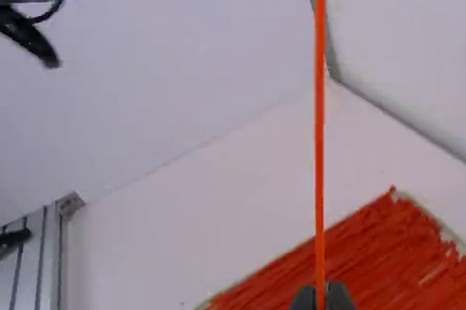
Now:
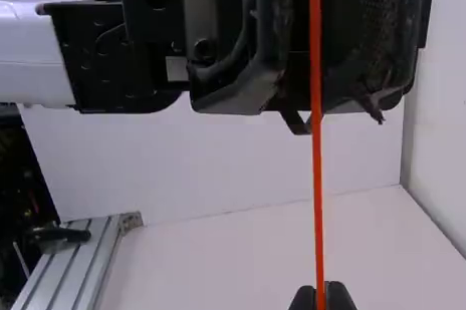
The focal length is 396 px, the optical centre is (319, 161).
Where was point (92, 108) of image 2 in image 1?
moved
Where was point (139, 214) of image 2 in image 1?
[75, 194]
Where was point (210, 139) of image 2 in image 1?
[116, 94]
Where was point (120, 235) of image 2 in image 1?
[63, 222]
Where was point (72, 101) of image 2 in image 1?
moved
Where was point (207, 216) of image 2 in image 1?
[148, 173]
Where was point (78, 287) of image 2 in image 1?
[35, 284]
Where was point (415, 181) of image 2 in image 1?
[344, 70]
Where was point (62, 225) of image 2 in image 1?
out of view
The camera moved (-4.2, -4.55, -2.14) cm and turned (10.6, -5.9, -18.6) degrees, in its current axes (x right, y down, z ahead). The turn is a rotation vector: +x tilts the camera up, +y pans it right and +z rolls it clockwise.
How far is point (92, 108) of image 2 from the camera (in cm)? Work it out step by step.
Match in image 1: it moved, so can't triangulate
Estimated depth ≈ 20.6 cm
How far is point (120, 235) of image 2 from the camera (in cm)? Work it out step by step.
Match in image 1: (63, 222)
Lens distortion: small
Corrected for the turn = (63, 222) rotated by (-10.6, 5.9, 18.6) degrees = (94, 215)
Disparity in x = 94 - 120 = -26 px
Pixels from centre = 94 - 319 = -225 px
Depth = (focal length · move right - pixels from centre · move ahead) / disparity = (396 · (-4.2) - (-225) · (-2.14)) / (-26) = (-1663.2 - 481.5) / (-26) = -2144.7 / (-26) = 82.5 cm
